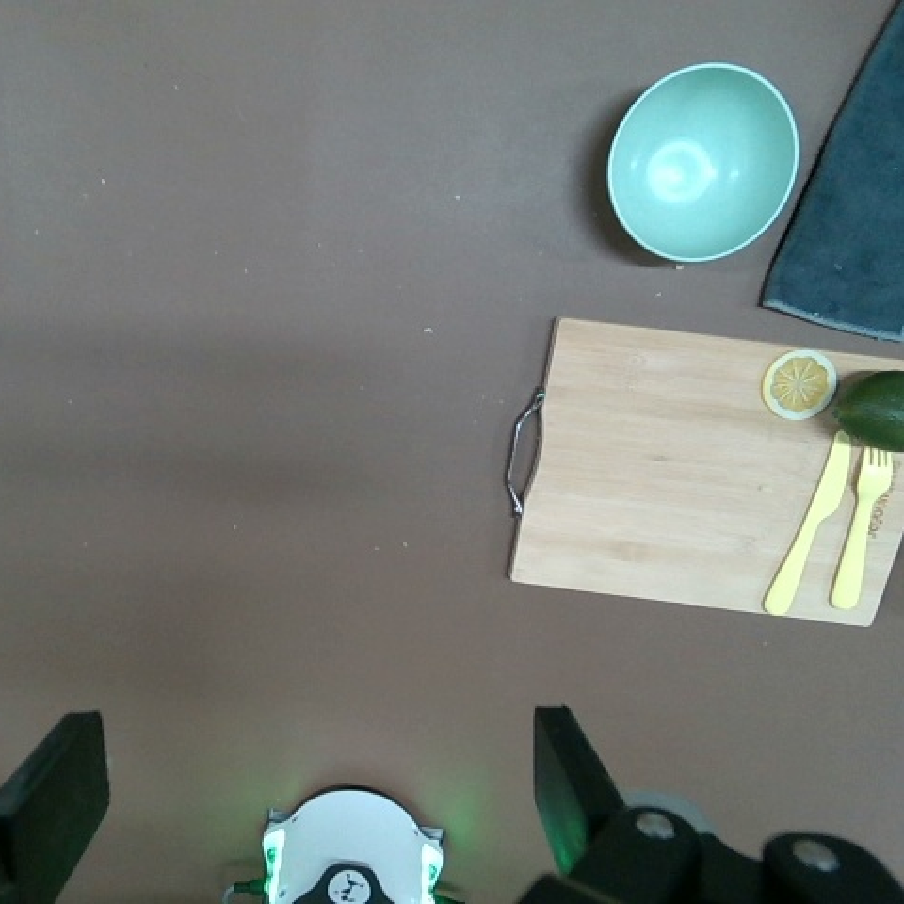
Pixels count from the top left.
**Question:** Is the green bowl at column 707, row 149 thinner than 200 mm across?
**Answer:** Yes.

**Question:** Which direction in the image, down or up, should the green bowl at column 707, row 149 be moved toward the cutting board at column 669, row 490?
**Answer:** Down.

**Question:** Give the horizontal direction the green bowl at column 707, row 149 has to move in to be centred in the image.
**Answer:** Left.

